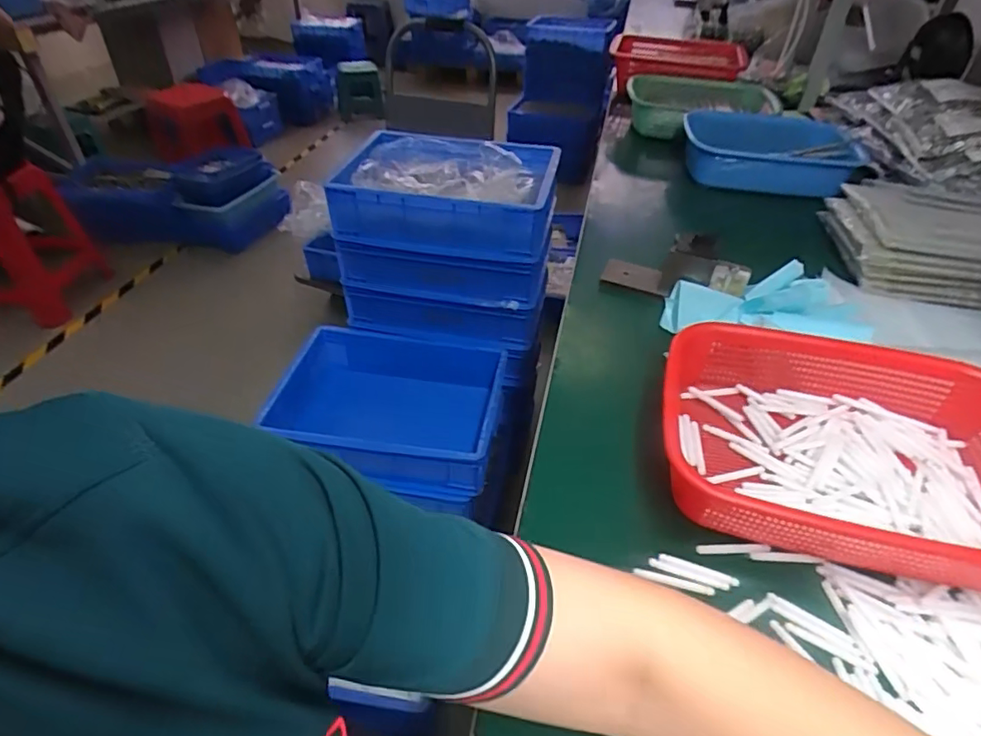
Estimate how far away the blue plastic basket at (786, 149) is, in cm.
101.7
